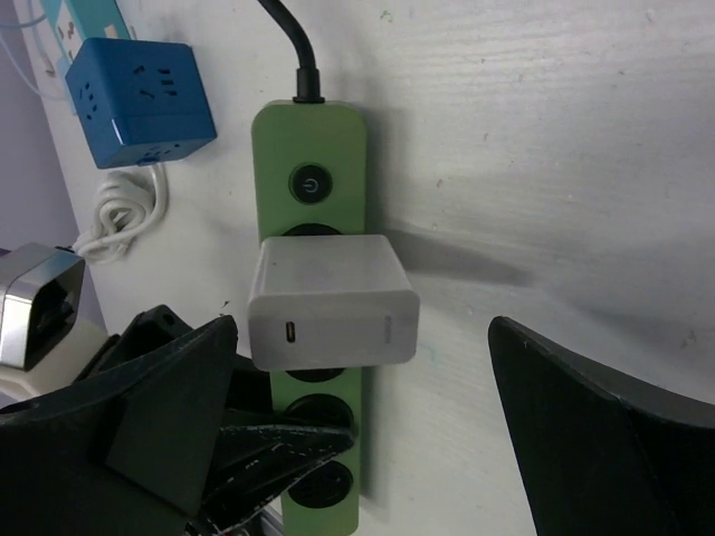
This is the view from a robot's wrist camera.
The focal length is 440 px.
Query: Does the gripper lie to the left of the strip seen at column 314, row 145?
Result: No.
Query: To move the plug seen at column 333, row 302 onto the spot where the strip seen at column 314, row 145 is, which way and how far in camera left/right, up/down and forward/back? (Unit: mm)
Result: 10mm to the left / 59mm up / 34mm forward.
